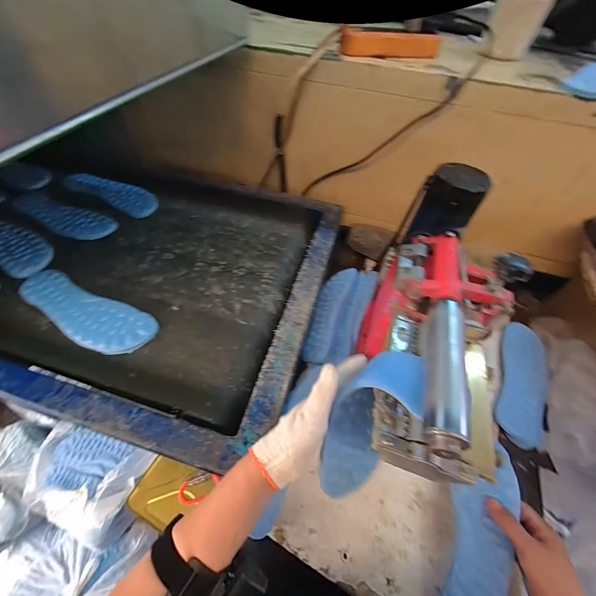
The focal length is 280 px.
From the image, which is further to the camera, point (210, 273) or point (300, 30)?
point (300, 30)

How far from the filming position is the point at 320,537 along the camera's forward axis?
39.5 cm

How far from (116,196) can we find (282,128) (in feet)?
1.36

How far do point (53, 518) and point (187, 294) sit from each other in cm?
60.1

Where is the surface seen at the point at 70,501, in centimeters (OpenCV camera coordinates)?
(-49.3, 43.9, 60.4)

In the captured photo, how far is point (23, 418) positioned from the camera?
82.3 cm

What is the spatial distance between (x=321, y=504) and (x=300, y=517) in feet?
0.11

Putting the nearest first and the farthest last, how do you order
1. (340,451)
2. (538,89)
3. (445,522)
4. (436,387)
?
1. (436,387)
2. (340,451)
3. (445,522)
4. (538,89)

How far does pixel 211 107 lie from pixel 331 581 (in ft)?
2.76

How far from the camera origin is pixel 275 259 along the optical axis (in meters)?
0.57

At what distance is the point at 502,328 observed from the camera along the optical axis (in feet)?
1.94

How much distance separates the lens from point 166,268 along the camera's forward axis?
542 millimetres

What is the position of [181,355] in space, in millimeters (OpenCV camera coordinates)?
(-182, 90, 435)

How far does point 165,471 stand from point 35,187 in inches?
28.63

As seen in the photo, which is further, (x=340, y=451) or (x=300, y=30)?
(x=300, y=30)

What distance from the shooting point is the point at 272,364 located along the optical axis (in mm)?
424

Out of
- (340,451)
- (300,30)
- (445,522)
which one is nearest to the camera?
(340,451)

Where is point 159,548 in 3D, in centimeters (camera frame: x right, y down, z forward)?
(-13.0, 23.5, 26.2)

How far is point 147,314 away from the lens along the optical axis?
1.554 ft

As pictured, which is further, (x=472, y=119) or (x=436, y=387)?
(x=472, y=119)

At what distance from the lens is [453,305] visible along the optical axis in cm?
33.3

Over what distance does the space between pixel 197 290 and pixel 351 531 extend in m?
0.45

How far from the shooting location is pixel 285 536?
392 millimetres
